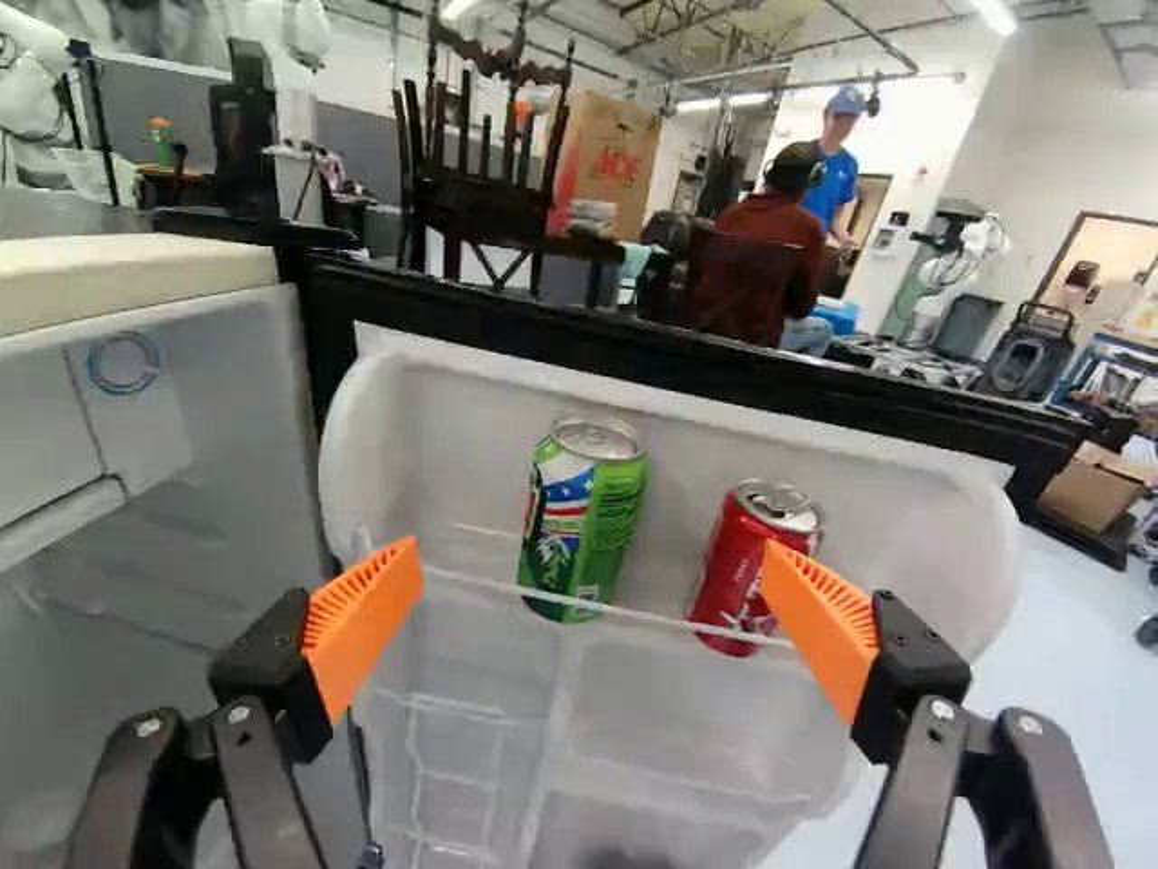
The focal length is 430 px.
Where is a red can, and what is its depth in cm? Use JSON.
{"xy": [762, 511], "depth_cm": 24.5}
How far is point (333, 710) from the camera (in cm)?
11.9
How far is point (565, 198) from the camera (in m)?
2.241
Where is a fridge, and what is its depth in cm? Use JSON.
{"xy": [236, 417], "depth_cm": 28.9}
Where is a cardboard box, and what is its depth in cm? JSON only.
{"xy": [1072, 493], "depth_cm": 196.7}
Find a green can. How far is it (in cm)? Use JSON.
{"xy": [588, 466], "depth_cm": 21.3}
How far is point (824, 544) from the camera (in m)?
0.288
